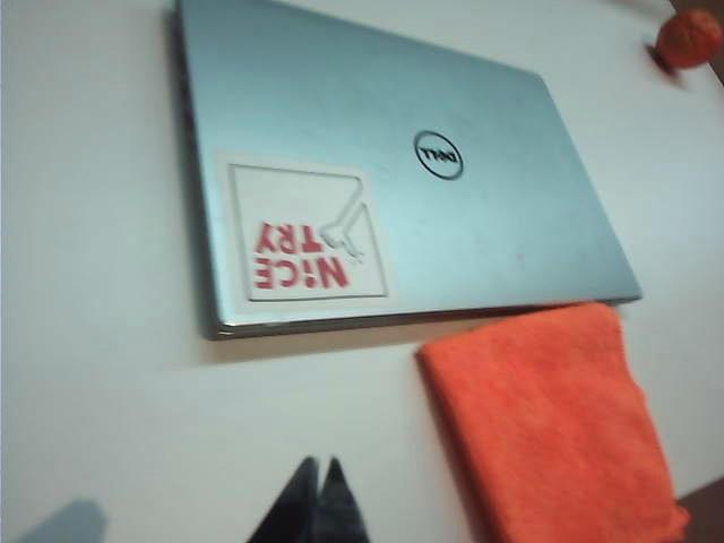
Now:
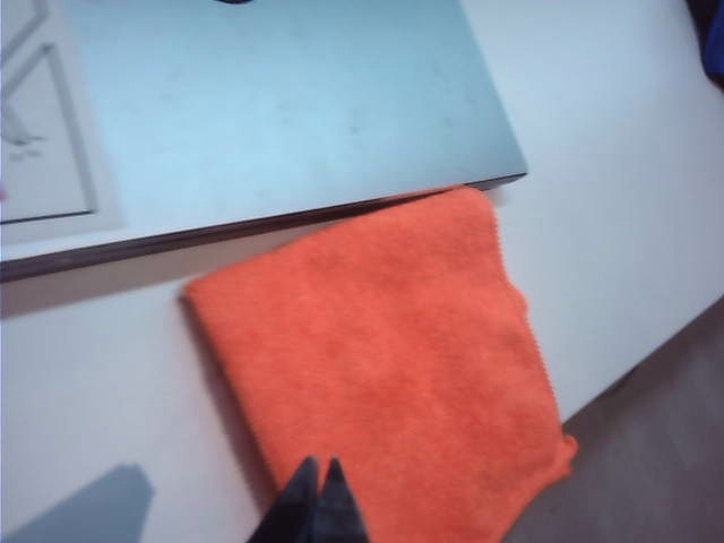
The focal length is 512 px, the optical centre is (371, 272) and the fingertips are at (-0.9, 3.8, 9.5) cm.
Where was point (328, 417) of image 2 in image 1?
[507, 446]
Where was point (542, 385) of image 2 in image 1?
[659, 459]
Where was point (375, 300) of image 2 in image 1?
[533, 373]
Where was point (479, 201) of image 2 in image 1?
[607, 314]
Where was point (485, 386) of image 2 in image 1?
[615, 450]
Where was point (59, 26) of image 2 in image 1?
[368, 194]
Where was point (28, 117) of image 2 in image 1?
[357, 242]
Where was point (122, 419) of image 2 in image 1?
[383, 430]
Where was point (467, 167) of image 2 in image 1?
[597, 288]
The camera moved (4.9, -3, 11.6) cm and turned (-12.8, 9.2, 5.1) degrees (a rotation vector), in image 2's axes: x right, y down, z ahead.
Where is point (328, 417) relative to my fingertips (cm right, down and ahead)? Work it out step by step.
Match in image 1: (507, 446)
Lens distortion: small
Corrected for the turn = (507, 446) rotated by (12.8, -9.2, -5.1) degrees = (426, 314)
Parallax in y = 314 − 417 = -103 px
Pixels from centre = 314 − 272 = 42 px
Depth = (focal length × move down − pixels from centre × move ahead) / parallax = (512 × (-3) − 42 × 11.6) / (-103) = (-1536 − 487.2) / (-103) = -2023.2 / (-103) = 19.6 cm
Right of the camera = (x − centre x) × depth / focal length = (328 − 371) × 19.6 / 512 = -1.6 cm
Down from the camera = (y − centre y) × depth / focal length = (417 − 272) × 19.6 / 512 = 5.6 cm
Offset = (right, down, depth) − fingertips = (-1.6, 5.6, 19.6) − (-0.9, 3.8, 9.5) = (-0.7, 1.8, 10.1) cm
Between the fingers? no
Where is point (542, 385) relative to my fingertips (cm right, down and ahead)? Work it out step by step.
Match in image 1: (659, 459)
Lens distortion: small
Corrected for the turn = (659, 459) rotated by (12.8, -9.2, -5.1) degrees = (557, 309)
Parallax in y = 309 − 385 = -76 px
Pixels from centre = 309 − 272 = 37 px
Depth = (focal length × move down − pixels from centre × move ahead) / parallax = (512 × (-3) − 37 × 11.6) / (-76) = (-1536 − 429.2) / (-76) = -1965.2 / (-76) = 25.9 cm
Right of the camera = (x − centre x) × depth / focal length = (542 − 371) × 25.9 / 512 = 8.7 cm
Down from the camera = (y − centre y) × depth / focal length = (385 − 272) × 25.9 / 512 = 5.7 cm
Offset = (right, down, depth) − fingertips = (8.7, 5.7, 25.9) − (-0.9, 3.8, 9.5) = (9.6, 1.9, 16.4) cm
Between the fingers? no
